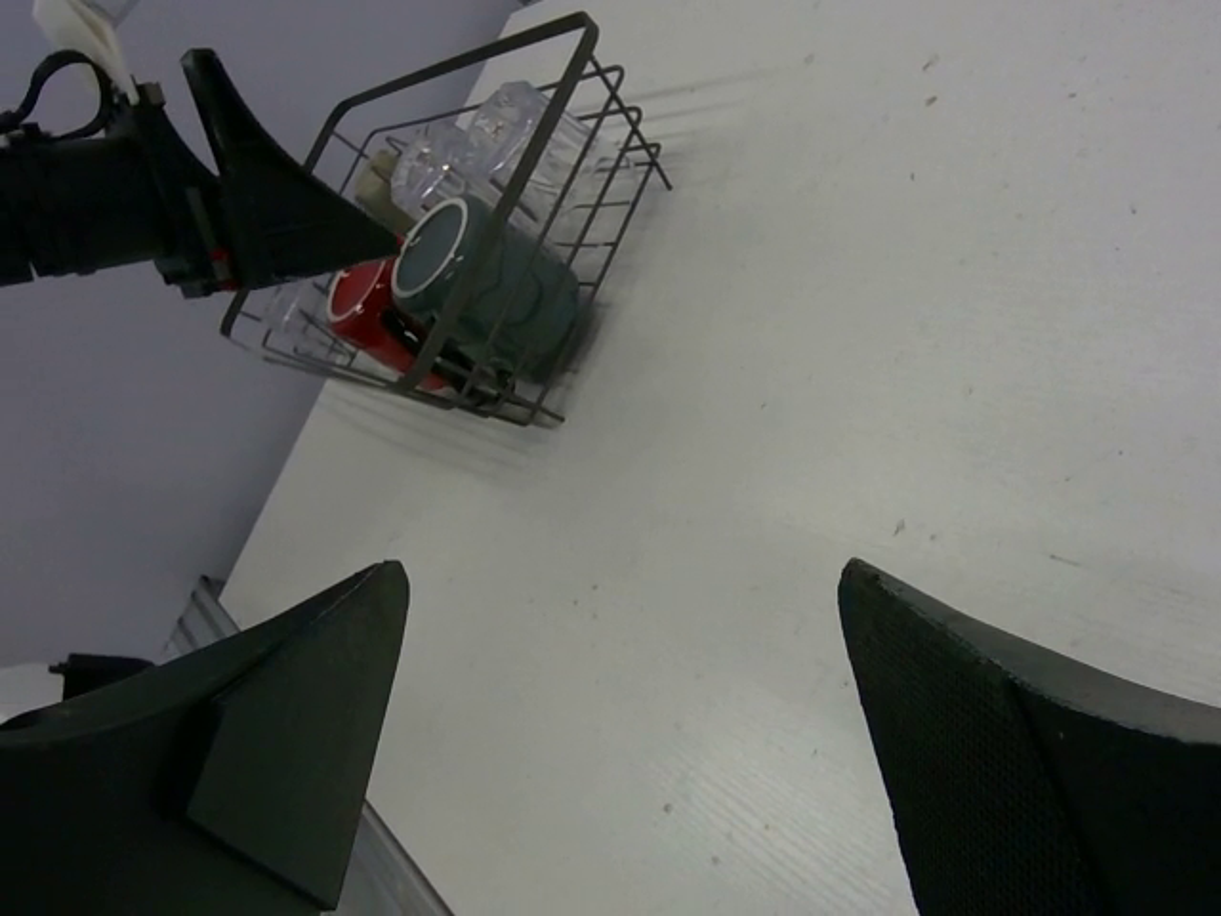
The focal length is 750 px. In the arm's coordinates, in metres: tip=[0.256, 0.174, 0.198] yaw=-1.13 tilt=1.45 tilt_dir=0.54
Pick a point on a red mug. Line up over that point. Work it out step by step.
Red mug: pixel (363, 296)
Going straight down, the gripper lands at: (956, 716)
Offset right in the picture ≈ -0.277 m
Offset up in the picture ≈ 0.287 m
Picture right, in the arm's axes = (cos(yaw), sin(yaw)) = (cos(-1.13), sin(-1.13)) = (0.427, -0.904)
Picture up, in the arm's axes = (-sin(yaw), cos(yaw)) = (0.904, 0.427)
Move = offset right * picture right + offset up * picture up = -0.277 * (0.427, -0.904) + 0.287 * (0.904, 0.427) = (0.141, 0.373) m
Goal = tip + move = (0.256, 0.174) + (0.141, 0.373) = (0.397, 0.547) m
Distance to move = sqrt(0.141^2 + 0.373^2) = 0.399 m
Already lined up (within 0.02 m)? 0.399 >= 0.02, so no
